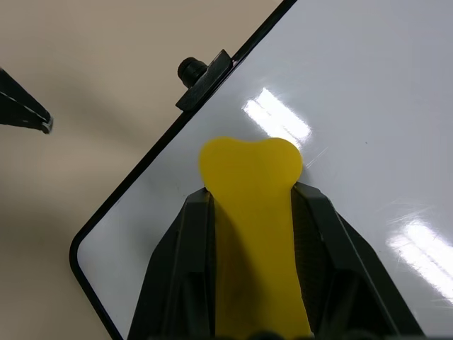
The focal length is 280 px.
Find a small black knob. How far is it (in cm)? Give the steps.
Location: (191, 69)
Edges: (181, 80), (199, 61)
Span in pixels = √((199 − 181)² + (80 − 61)²) = 26 px
Physical span ≈ 1.1 cm
Depth = focal length × physical span ÷ span in pixels = 280 × 1.1 ÷ 26 = 11.8 cm
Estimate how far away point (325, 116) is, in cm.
10.5
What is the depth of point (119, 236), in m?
0.124
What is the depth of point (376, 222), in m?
0.097
